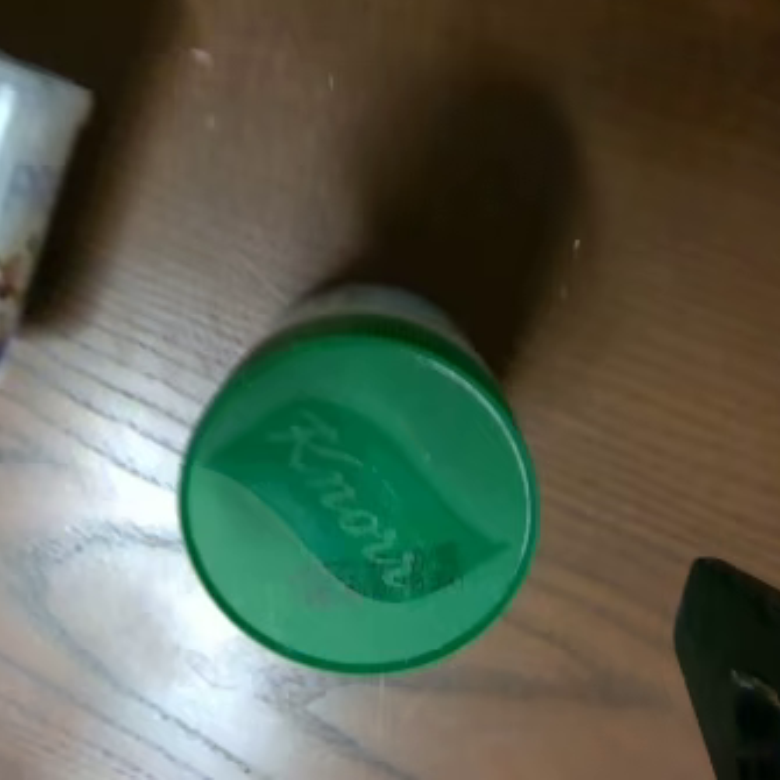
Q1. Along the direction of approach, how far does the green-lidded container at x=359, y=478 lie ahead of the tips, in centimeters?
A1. Around 4 centimeters to go.

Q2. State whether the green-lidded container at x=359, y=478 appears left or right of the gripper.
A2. Right, judging by the image.

